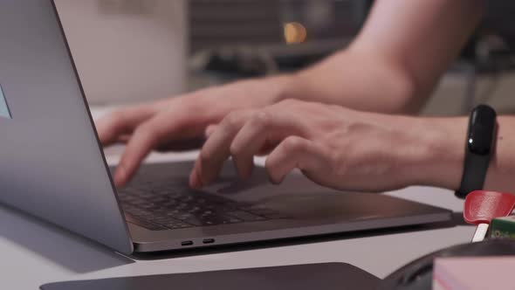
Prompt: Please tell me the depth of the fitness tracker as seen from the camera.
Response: roughly 759 millimeters

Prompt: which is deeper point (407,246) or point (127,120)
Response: point (127,120)

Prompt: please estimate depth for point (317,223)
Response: roughly 666 millimeters

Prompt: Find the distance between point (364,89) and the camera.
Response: roughly 1043 millimeters

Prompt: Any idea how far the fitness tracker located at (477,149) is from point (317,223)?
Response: roughly 151 millimeters

